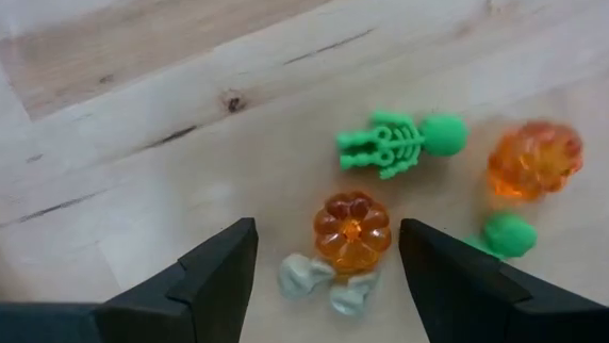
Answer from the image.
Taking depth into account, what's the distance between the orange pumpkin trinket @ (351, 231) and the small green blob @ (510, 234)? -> 4.7 centimetres
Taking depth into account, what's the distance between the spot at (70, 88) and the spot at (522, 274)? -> 13.1 centimetres
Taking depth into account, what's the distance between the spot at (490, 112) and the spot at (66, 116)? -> 13.1 centimetres
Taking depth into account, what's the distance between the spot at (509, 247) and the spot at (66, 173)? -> 14.2 centimetres
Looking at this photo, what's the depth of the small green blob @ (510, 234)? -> 10.1 centimetres
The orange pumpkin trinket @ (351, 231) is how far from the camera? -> 10.5 centimetres
